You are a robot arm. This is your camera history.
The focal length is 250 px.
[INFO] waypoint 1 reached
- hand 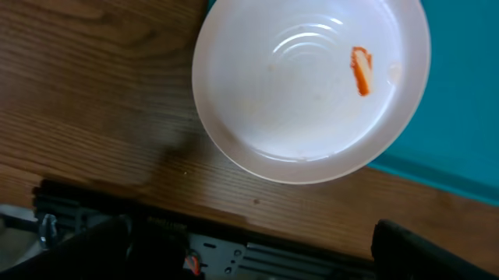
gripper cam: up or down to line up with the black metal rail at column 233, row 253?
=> Down.
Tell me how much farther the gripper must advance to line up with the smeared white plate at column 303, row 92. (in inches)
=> 5.6 inches.
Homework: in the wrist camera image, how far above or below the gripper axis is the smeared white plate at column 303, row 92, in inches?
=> Up 0.5 inches.
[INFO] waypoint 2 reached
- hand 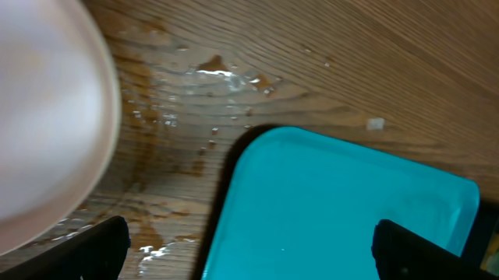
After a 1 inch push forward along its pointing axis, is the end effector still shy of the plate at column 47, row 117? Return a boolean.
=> True
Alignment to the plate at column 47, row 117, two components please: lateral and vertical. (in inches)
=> Left 5.0 inches, up 0.6 inches.
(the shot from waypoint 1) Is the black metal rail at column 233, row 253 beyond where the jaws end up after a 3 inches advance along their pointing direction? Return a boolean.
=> True
